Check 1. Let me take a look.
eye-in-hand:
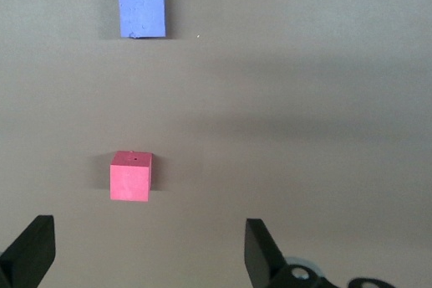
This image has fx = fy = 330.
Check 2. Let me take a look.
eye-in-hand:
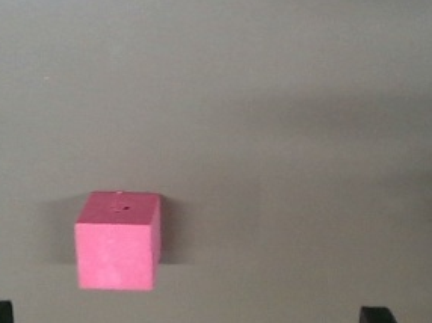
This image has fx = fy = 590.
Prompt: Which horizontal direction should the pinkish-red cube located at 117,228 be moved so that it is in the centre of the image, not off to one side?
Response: right

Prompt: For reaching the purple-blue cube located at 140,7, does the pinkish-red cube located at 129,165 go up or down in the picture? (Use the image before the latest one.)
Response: up

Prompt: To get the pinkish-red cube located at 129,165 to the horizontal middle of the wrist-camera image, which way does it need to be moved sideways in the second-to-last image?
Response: right

